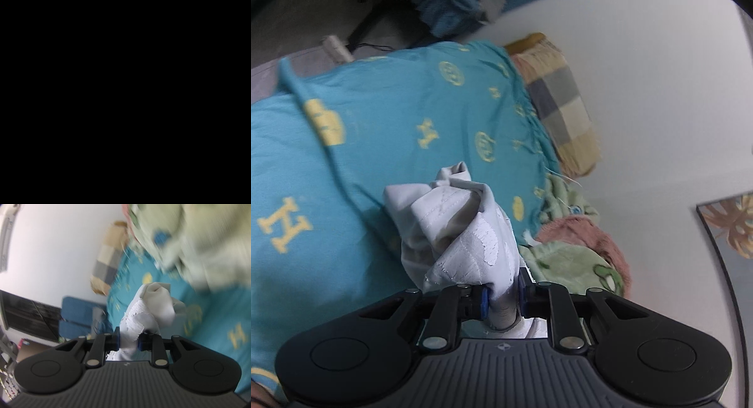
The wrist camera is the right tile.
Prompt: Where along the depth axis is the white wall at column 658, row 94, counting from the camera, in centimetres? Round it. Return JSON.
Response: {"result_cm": 97}

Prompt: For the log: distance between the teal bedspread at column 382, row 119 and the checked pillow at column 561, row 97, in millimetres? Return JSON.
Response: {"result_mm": 898}

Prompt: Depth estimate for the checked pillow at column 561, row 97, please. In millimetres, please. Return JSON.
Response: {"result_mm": 950}

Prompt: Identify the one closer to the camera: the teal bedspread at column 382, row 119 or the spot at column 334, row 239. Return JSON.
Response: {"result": "spot at column 334, row 239"}

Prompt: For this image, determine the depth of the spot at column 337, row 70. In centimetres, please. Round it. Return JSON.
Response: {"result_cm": 23}

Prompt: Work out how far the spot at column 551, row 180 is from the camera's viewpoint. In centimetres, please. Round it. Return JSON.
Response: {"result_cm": 92}

